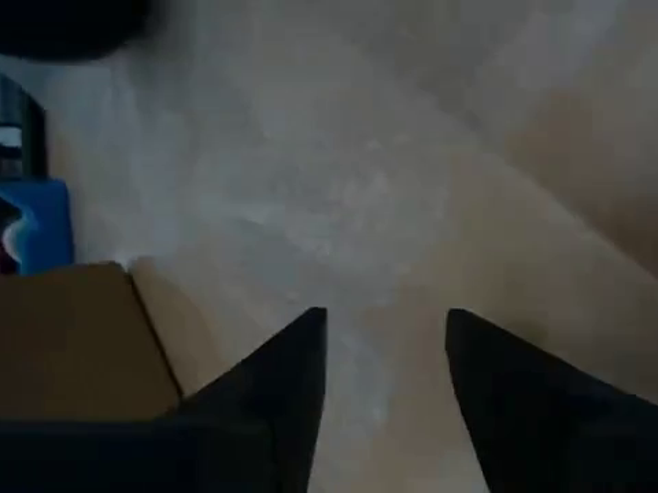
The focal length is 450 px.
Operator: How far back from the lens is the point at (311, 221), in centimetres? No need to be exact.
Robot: 16
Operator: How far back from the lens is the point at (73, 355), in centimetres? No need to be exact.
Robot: 30
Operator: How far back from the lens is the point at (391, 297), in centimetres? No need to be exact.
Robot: 14
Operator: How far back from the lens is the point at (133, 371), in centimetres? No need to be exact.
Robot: 31
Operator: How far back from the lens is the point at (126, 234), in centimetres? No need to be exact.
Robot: 36
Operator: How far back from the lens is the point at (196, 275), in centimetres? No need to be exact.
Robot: 26
